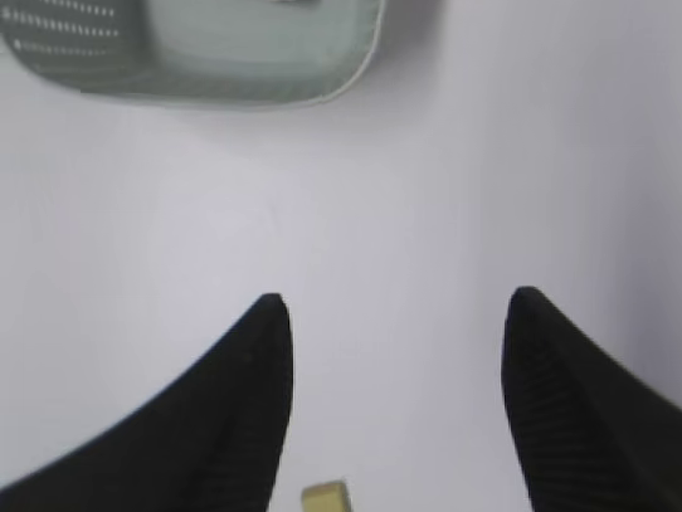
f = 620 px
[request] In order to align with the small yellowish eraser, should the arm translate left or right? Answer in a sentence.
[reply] The lateral correction needed for the small yellowish eraser is to the left.
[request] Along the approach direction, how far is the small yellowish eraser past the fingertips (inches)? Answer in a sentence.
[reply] For the fingertips to be even with the small yellowish eraser, the arm must advance 5.6 inches.
